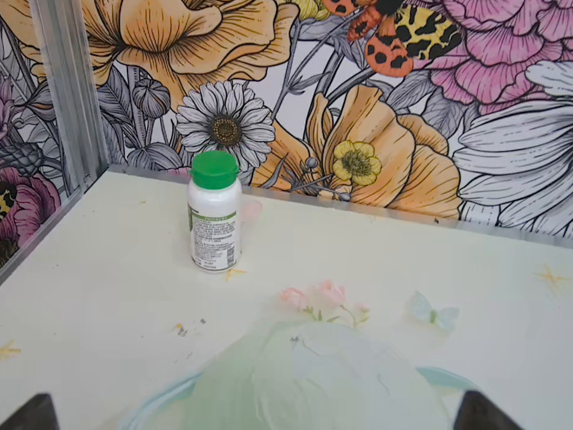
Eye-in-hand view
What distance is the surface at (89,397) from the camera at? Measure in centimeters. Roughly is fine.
Close to 30 centimeters.

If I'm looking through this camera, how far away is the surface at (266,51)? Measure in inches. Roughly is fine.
Somewhere near 17 inches.

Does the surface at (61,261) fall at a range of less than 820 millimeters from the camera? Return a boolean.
true

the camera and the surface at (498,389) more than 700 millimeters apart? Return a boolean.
false

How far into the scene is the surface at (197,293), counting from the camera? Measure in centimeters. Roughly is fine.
Looks like 38 centimeters.

